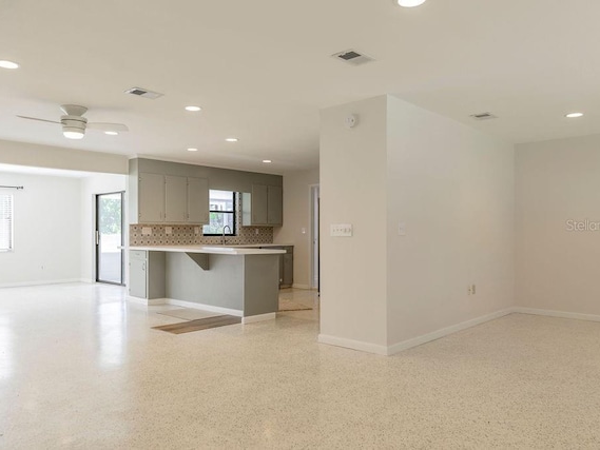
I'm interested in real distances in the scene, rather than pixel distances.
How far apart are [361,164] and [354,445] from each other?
259 cm

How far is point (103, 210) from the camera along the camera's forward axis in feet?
32.2

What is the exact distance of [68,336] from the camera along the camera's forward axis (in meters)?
4.86

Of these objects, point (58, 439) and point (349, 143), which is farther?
point (349, 143)

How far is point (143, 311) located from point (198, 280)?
0.85 metres

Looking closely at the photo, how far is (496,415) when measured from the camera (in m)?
2.86

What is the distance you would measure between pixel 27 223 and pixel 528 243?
30.0 ft

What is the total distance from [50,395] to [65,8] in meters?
2.43

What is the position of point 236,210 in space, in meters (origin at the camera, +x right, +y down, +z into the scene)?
(-1.26, -0.29, 9.34)

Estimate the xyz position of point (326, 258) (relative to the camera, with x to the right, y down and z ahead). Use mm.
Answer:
(260, 335, 4666)

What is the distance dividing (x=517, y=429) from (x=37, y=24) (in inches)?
142

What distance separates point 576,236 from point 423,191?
2.71 metres

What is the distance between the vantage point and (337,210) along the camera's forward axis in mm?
4567

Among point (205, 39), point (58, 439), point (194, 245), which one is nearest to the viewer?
point (58, 439)

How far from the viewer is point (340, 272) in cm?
454

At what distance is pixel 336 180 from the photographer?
4574 millimetres

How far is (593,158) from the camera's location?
5887 mm

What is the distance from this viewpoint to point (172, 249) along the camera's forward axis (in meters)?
6.51

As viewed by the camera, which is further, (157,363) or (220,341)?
(220,341)

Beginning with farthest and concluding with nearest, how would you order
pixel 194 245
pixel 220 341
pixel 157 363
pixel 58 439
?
pixel 194 245, pixel 220 341, pixel 157 363, pixel 58 439

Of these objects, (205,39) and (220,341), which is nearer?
(205,39)

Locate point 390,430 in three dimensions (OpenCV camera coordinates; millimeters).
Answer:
(505, 1146, 2629)

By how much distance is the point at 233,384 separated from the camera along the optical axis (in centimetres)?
339
